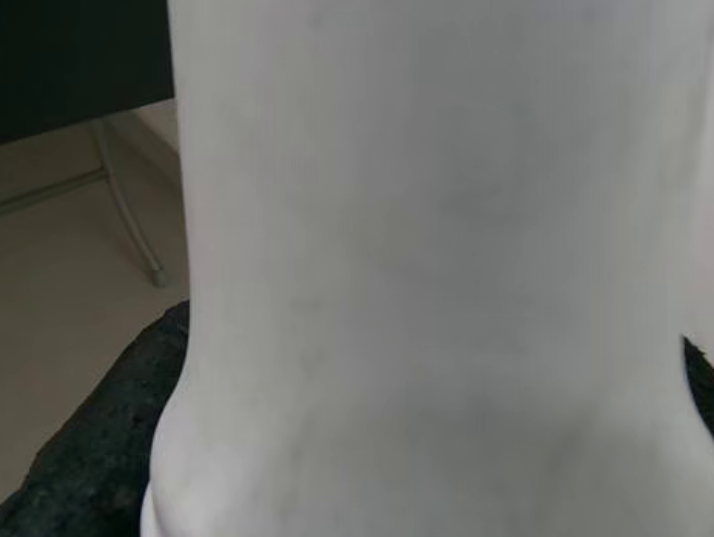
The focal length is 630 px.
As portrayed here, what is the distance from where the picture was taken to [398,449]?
6.4 centimetres

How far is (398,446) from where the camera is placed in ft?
0.212

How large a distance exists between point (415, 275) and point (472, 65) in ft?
0.073

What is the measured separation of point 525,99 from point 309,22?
0.078 feet

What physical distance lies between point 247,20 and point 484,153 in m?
0.030

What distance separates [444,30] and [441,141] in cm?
1.1

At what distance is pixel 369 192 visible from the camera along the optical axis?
0.219ft

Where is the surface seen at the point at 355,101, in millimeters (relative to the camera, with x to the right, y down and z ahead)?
(0, -17, 65)

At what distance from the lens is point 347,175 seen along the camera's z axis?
2.64 inches

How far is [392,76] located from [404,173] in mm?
10

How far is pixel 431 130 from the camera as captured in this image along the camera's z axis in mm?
64

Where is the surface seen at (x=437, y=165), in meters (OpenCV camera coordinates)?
(0.008, -0.011, 0.065)

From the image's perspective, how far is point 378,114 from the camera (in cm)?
6.5

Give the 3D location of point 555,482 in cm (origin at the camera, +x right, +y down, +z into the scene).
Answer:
(2.0, 2.2, 6.4)

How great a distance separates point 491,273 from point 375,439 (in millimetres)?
21

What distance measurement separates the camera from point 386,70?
2.52 inches

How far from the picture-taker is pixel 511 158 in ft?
0.214

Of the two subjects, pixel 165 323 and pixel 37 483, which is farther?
pixel 165 323

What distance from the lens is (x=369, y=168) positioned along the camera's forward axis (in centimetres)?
6.6
